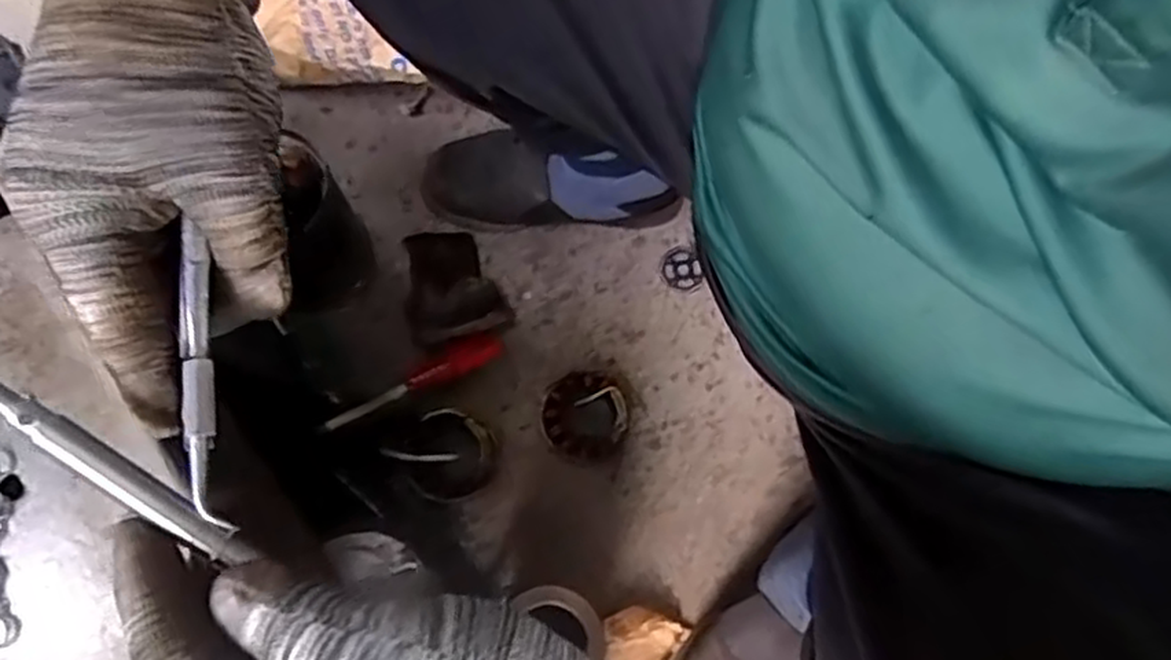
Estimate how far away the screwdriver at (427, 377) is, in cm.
80.3
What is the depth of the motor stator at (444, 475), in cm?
77.3
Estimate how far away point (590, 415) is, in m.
0.769
